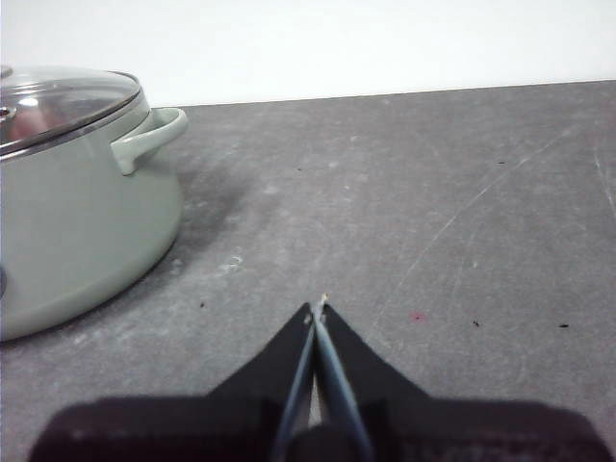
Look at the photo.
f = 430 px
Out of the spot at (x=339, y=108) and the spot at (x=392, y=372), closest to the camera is the spot at (x=392, y=372).
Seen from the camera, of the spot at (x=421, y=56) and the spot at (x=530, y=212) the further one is the spot at (x=421, y=56).
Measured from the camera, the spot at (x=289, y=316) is 30.6 centimetres away.
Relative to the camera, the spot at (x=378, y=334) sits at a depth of 28.3 centimetres.
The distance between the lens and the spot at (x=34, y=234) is 26.7 centimetres.
